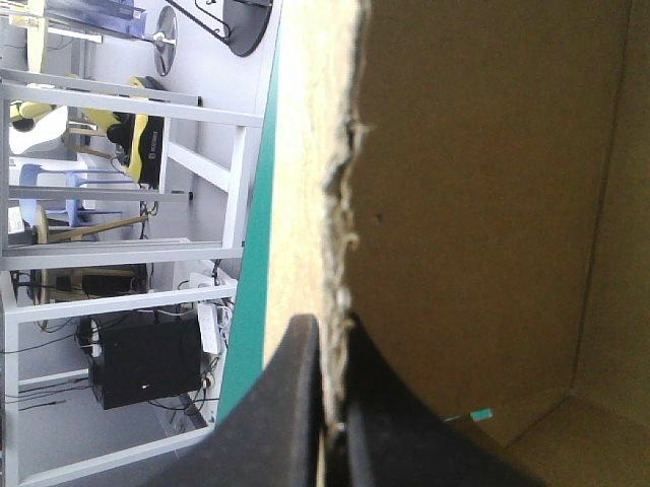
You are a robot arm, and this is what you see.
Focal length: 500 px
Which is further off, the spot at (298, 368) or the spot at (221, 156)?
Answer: The spot at (221, 156), by depth.
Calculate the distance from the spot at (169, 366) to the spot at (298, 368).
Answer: It comes to 231 cm.
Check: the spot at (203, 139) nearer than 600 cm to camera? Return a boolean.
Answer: True
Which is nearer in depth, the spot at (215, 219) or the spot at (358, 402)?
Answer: The spot at (358, 402) is closest.
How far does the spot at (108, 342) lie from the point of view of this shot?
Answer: It's roughly 208 cm from the lens.
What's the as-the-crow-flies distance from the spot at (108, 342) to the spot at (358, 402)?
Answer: Close to 223 cm.
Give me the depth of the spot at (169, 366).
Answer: Estimated at 222 cm.
